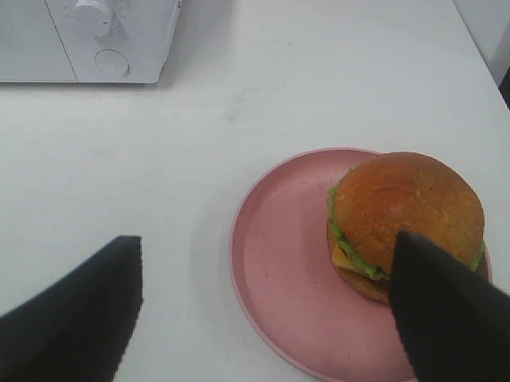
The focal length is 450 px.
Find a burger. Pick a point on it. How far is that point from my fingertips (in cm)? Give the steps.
Where the fingertips would meet: at (267, 266), depth ≈ 12.0 cm
Burger: at (407, 204), depth ≈ 30.0 cm
Ahead = object depth − fingertip depth = 30.0 − 12.0 = 18.0 cm
Right of the fingertips ≈ 9.3 cm
Down from the fingertips ≈ 0.5 cm
Distance = √(ahead² + right² + down²) = √(18.0² + 9.3² + 0.5²) = 20.3 cm
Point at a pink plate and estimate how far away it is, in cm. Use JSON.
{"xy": [279, 258], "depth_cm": 37.9}
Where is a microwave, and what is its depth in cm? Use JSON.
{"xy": [78, 15], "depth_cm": 43.3}
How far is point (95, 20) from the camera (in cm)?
43.7
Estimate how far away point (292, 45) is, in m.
0.594
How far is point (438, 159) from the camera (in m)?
0.466
